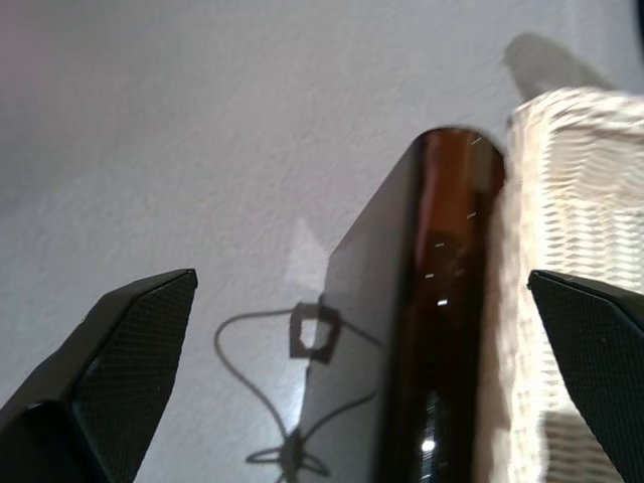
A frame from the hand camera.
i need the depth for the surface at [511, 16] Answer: Close to 68.1 centimeters.
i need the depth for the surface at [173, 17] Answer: Close to 71.3 centimeters.
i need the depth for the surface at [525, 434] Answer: Close to 14.7 centimeters.
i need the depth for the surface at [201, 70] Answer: Close to 67.8 centimeters.
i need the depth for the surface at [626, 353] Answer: Close to 7.2 centimeters.
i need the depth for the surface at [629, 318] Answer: Close to 7.2 centimeters.
